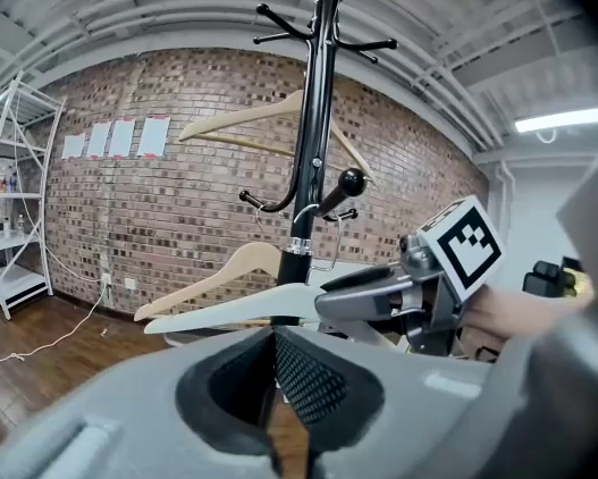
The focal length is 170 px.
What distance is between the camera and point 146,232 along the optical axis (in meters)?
0.944

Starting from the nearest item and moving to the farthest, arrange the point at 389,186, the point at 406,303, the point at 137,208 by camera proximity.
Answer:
the point at 406,303
the point at 137,208
the point at 389,186

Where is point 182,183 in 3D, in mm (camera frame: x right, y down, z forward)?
(-785, -395, 984)

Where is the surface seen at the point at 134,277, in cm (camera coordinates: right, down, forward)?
(-124.1, 28.7, 94.2)

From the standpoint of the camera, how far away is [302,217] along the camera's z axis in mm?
255

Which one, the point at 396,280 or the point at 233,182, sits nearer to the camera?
the point at 396,280

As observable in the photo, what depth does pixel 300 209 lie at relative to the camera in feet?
0.836

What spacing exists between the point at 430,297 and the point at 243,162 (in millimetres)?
1224

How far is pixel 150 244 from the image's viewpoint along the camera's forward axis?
96.2 cm

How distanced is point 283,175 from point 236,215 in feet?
1.425

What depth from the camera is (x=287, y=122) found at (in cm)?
114.0

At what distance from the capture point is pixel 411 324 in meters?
0.163

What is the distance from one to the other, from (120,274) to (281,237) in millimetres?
1319

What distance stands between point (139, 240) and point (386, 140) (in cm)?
223.8

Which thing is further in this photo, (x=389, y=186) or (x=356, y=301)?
(x=389, y=186)

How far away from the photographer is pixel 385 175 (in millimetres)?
1471

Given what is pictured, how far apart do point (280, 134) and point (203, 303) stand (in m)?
1.389

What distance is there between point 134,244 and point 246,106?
4.319 ft

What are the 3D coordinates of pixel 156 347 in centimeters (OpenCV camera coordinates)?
(-100.4, 78.7, 84.8)

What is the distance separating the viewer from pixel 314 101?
24.3 cm

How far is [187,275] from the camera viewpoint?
3.518 ft

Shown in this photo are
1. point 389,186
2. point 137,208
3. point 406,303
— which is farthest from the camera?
point 389,186

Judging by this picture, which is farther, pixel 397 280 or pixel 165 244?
pixel 165 244
